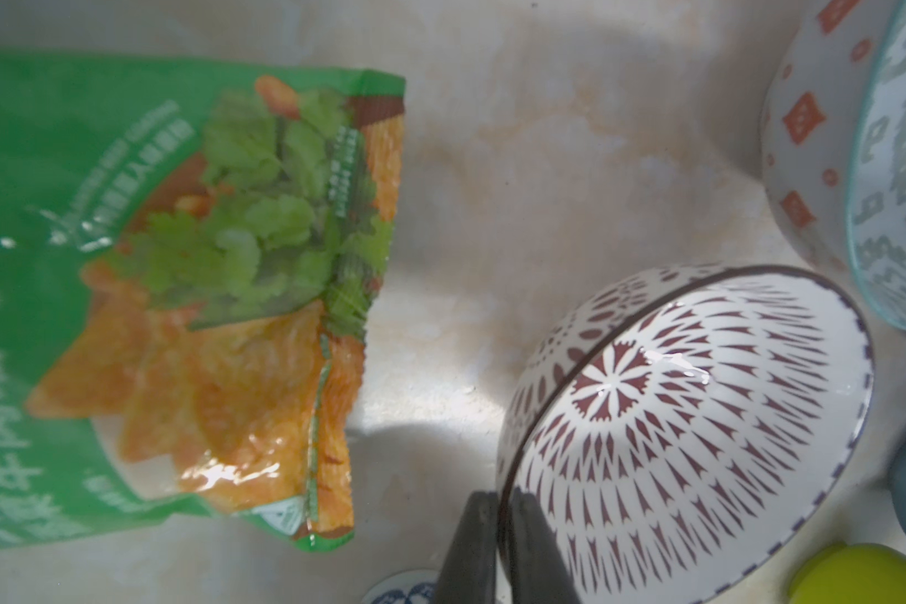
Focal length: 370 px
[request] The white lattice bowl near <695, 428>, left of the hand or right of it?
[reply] right
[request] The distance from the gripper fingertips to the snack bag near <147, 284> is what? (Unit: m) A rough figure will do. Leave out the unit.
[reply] 0.09
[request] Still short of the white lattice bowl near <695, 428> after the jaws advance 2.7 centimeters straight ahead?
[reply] Yep
